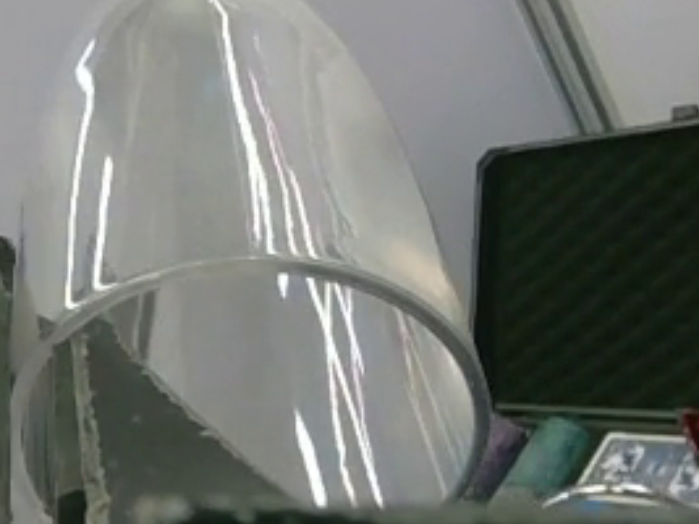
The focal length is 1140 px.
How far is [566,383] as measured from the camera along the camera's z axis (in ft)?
2.960

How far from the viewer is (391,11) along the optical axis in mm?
982

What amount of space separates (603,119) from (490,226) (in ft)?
0.620

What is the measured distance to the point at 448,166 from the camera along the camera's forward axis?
1041 millimetres

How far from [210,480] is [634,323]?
32.44 inches

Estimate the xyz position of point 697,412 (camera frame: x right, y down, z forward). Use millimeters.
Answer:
(215, 94, 825)

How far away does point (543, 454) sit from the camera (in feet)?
2.743

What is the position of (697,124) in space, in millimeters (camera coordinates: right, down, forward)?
(232, -98, 866)

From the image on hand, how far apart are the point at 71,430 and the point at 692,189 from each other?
817mm

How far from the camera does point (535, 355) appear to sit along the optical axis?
3.025 feet

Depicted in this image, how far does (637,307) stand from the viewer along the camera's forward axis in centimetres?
88.1

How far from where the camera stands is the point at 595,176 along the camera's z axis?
910 mm

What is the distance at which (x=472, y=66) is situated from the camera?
103.0 cm

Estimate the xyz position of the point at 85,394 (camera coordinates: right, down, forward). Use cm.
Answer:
(-2.3, 1.2, 9.7)

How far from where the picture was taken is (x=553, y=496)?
31.29 inches
